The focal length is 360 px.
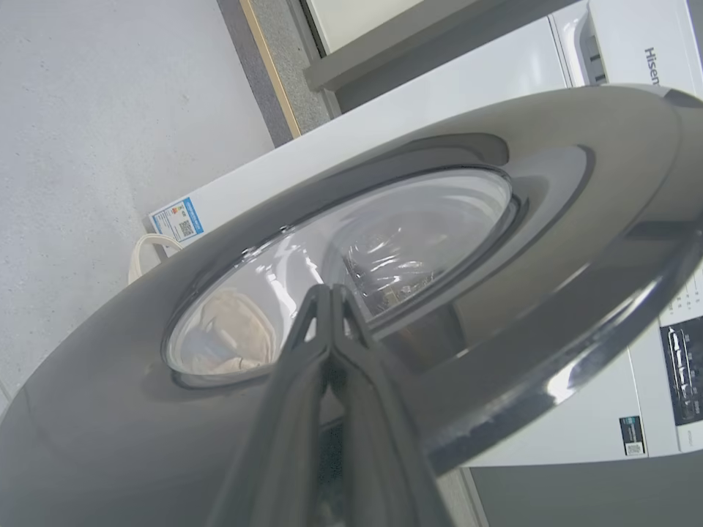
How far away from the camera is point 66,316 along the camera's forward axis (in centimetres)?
54.1

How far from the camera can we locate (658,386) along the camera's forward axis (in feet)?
1.551

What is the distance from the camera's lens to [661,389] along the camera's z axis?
47.3 centimetres

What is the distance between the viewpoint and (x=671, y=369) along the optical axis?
18.21 inches

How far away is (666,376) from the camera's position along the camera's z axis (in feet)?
1.533

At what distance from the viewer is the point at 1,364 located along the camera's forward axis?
463mm

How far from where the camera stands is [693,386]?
460 mm

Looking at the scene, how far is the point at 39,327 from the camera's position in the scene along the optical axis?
1.679 feet
